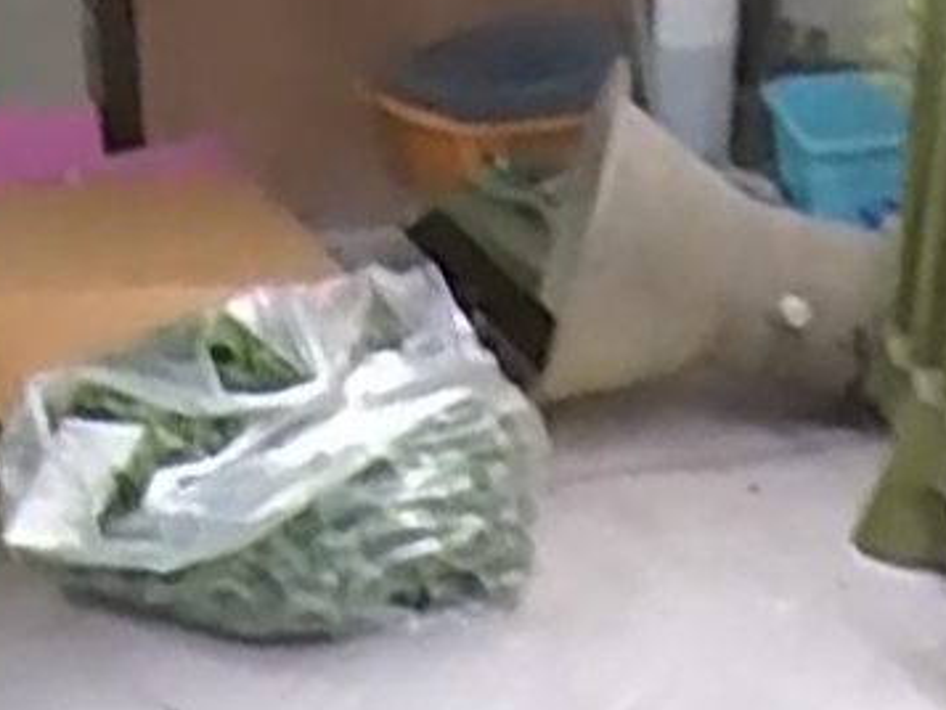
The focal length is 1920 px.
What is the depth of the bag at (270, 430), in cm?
95.3
